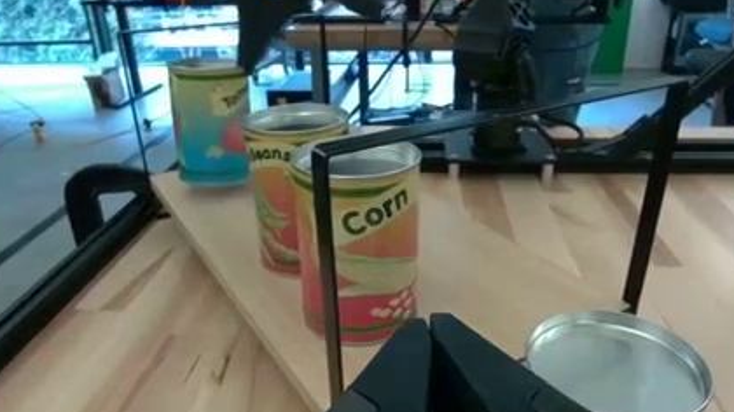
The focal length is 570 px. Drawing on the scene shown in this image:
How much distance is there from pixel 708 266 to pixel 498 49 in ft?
0.969

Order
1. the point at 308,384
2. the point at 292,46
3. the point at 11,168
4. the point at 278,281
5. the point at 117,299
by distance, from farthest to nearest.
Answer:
the point at 11,168 → the point at 292,46 → the point at 117,299 → the point at 278,281 → the point at 308,384

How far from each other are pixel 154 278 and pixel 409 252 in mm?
259

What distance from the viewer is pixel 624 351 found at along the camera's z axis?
225 millimetres

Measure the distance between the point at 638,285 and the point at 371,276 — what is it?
164mm

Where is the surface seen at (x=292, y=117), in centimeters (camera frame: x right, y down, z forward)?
(-4.6, -5.4, 35.8)

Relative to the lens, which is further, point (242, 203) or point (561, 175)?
point (561, 175)

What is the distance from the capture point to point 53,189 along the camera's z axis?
278.5 centimetres

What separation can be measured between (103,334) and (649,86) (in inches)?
14.81

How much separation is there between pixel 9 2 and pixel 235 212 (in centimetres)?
443.9

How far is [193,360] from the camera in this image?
1.209 ft

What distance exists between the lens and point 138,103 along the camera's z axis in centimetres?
399.5

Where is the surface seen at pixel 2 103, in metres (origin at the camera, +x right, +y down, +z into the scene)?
(-2.640, -0.737, 4.150)

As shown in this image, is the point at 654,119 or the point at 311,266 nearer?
the point at 311,266

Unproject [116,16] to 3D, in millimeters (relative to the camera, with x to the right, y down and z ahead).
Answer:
(-1664, -1254, 3841)

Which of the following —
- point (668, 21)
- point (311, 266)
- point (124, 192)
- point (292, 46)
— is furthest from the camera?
point (668, 21)

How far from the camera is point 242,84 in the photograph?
0.478 m

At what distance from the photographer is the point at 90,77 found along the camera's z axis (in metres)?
3.889

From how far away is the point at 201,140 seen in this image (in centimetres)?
48.4

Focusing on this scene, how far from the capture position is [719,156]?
651 mm

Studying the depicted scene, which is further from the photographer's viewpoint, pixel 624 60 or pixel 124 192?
pixel 624 60

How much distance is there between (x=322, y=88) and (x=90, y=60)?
2.960 metres

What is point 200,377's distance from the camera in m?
0.352
